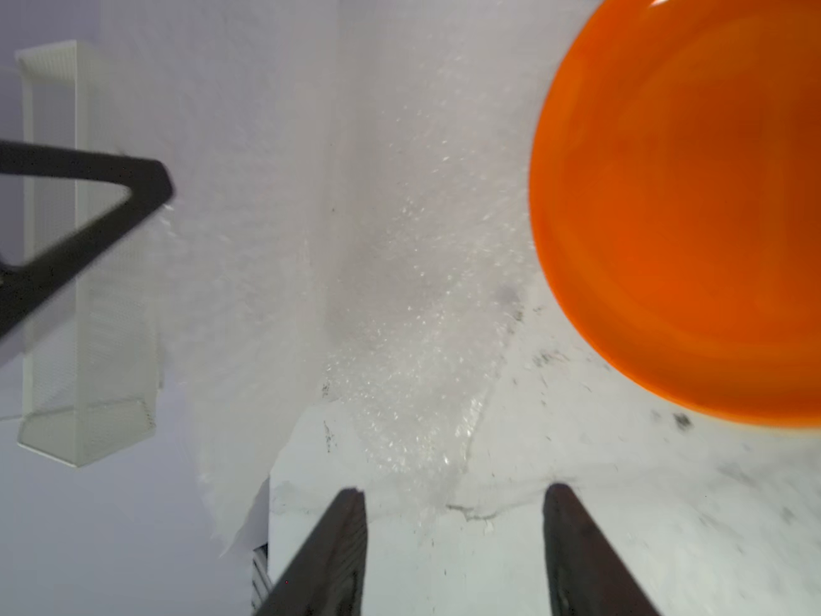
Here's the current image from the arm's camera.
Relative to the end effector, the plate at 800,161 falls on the right.
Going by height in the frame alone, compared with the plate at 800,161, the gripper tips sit lower.
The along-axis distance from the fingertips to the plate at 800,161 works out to 2.8 inches.
